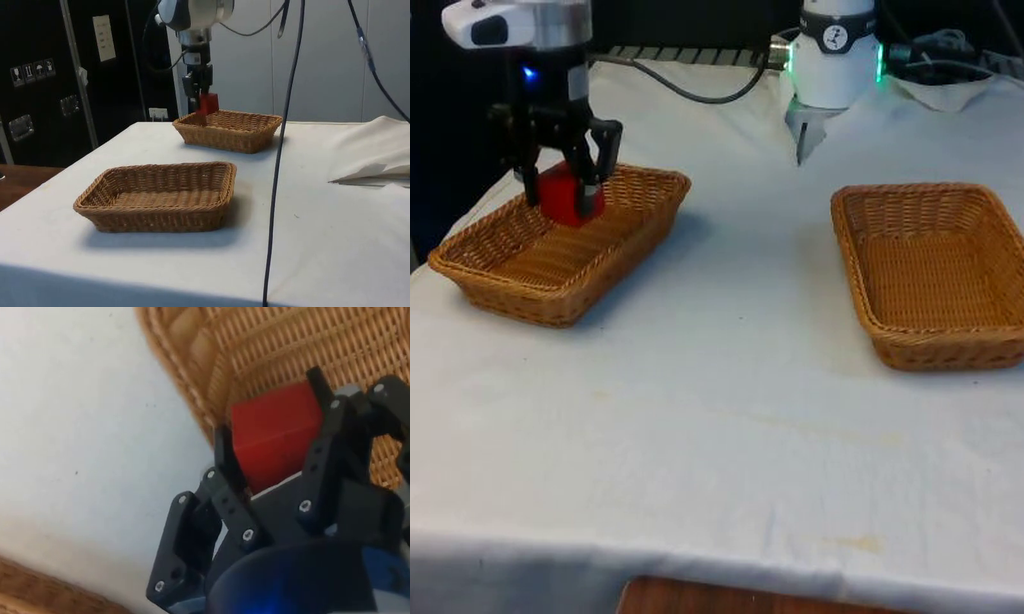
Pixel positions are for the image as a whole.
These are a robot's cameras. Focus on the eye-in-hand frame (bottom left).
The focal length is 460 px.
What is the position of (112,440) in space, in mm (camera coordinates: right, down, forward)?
(-78, -17, 397)

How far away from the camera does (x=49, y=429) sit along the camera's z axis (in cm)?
39.1

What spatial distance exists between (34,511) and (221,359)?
0.23m

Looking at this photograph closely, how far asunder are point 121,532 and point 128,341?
193 mm

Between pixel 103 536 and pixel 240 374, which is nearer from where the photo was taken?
pixel 240 374

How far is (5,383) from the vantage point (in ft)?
1.21

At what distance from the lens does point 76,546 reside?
46.6cm

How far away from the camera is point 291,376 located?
1.139ft

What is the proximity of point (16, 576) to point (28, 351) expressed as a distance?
9.09 inches

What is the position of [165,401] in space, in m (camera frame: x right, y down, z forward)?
(-0.032, -0.048, 0.377)

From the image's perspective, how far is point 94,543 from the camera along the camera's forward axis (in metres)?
0.46

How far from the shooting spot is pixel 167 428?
1.284 feet

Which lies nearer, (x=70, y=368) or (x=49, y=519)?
(x=70, y=368)

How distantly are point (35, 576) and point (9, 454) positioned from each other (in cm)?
14.5

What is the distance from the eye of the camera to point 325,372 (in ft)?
1.14

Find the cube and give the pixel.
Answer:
(276, 436)

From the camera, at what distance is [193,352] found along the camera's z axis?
12.08 inches

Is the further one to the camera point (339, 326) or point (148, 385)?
point (148, 385)
